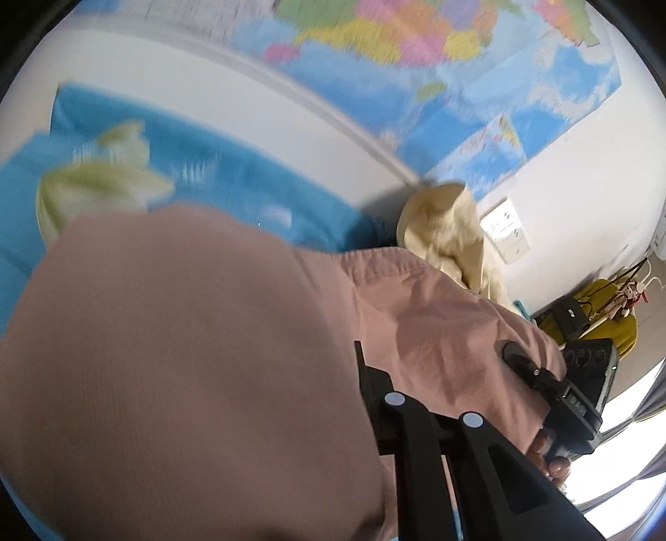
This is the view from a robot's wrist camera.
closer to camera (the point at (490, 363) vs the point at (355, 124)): point at (490, 363)
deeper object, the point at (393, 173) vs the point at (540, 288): point at (540, 288)
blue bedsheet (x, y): (233, 183)
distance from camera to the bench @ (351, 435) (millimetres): not in this picture
